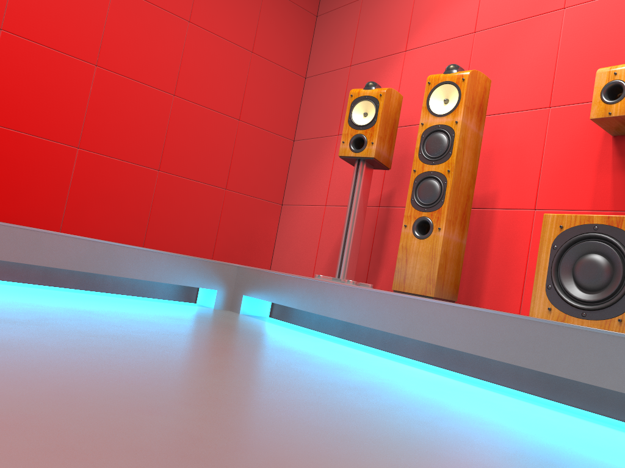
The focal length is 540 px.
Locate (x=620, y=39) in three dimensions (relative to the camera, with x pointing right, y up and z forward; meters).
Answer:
(1.36, 0.86, 2.39)

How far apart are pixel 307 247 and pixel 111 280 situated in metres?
1.45

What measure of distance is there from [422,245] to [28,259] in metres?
1.66

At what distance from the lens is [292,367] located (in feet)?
4.92

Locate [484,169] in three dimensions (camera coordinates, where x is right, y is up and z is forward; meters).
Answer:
(0.89, 0.33, 2.79)

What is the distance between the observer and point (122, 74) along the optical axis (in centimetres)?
327

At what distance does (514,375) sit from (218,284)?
61.7 inches

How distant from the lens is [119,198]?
10.8 ft

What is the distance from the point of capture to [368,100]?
2752 mm

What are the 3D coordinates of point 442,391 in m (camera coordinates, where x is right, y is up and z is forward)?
(0.37, -0.45, 1.54)

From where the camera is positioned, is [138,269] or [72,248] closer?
[72,248]

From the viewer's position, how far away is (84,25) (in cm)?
312

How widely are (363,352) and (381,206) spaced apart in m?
1.35

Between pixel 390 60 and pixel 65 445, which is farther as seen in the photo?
pixel 390 60

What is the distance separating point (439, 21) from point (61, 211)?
8.10 ft

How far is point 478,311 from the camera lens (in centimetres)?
178

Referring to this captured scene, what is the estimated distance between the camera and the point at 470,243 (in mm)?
2772

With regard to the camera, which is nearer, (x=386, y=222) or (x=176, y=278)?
(x=176, y=278)

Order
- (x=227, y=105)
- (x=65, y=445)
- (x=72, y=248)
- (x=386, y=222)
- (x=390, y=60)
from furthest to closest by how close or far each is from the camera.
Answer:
(x=227, y=105) > (x=390, y=60) > (x=386, y=222) > (x=72, y=248) > (x=65, y=445)

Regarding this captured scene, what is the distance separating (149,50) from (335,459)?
3153 mm

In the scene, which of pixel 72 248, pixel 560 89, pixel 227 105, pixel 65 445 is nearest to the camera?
pixel 65 445

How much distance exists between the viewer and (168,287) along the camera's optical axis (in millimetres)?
2886

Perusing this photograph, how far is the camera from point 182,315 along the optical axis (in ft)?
7.51
